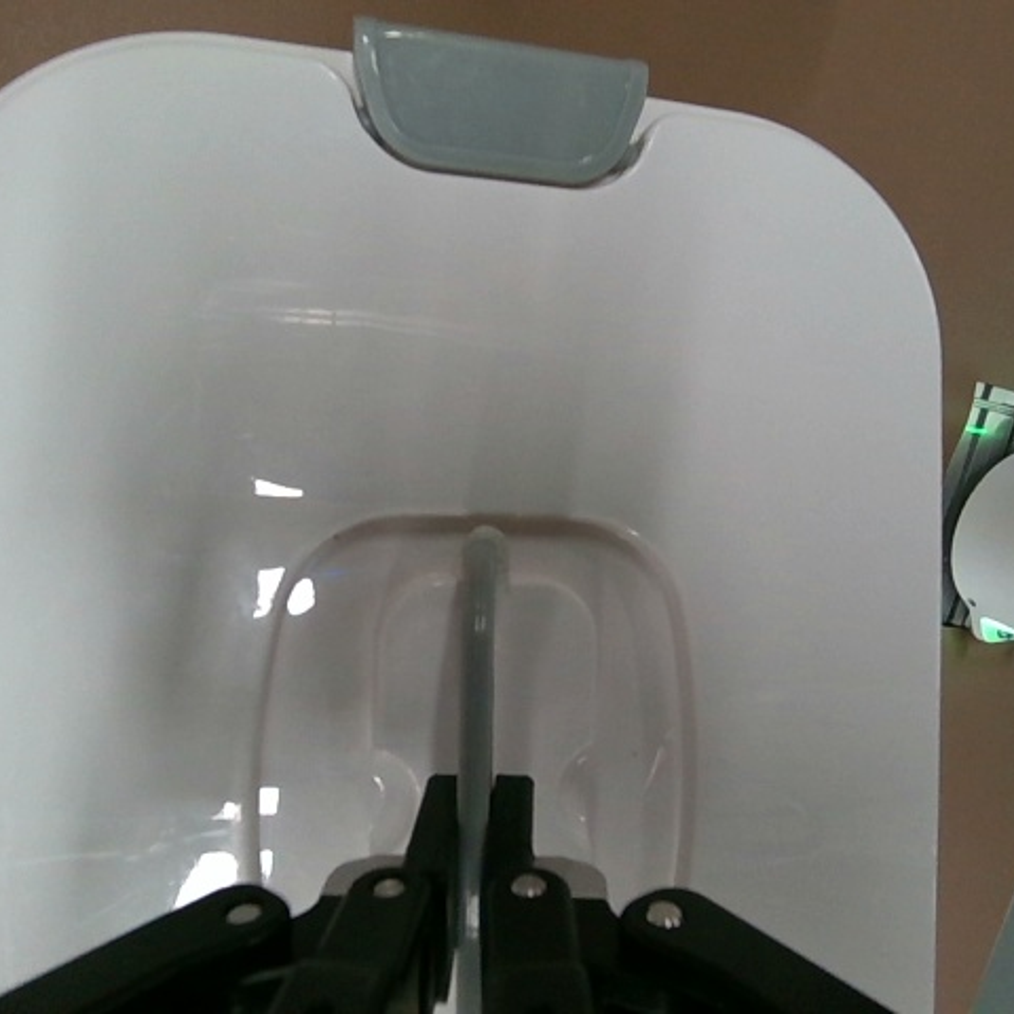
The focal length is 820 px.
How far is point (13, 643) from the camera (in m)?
0.157
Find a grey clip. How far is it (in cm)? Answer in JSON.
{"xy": [459, 104], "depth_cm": 16.2}
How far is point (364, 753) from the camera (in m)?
0.189
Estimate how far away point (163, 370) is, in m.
0.168
